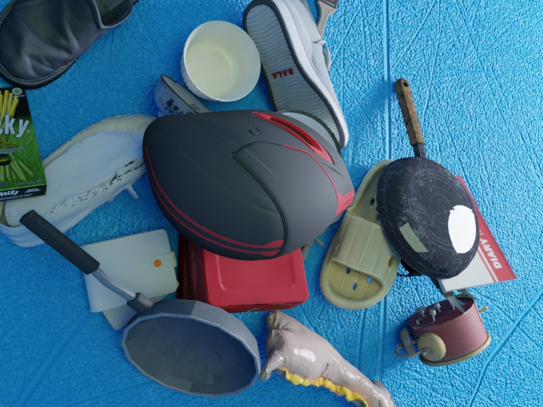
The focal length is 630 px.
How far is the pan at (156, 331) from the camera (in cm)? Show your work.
Opposite edges: (20, 221), (258, 346)
True size ≈ 32.5 cm
Size in the image = √((258 - 20)² + (346 - 221)²) = 269 px
Distance from the camera = focal length × true size / size in the image = 630 × 32.5 / 269 = 76.1 cm
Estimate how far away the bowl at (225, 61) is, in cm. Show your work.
Opposite edges: (221, 20), (221, 102)
True size ≈ 11.7 cm
Size in the image = 102 - 20 = 82 px
Distance from the camera = focal length × true size / size in the image = 630 × 11.7 / 82 = 89.9 cm
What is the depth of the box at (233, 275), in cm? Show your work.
Opposite edges: (177, 271), (307, 285)
True size ≈ 18.0 cm
Size in the image = √((307 - 177)² + (285 - 271)²) = 131 px
Distance from the camera = focal length × true size / size in the image = 630 × 18.0 / 131 = 86.6 cm
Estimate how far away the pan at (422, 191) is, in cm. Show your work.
Opposite edges: (395, 87), (477, 241)
True size ≈ 28.0 cm
Size in the image = √((477 - 395)² + (241 - 87)²) = 174 px
Distance from the camera = focal length × true size / size in the image = 630 × 28.0 / 174 = 101.4 cm
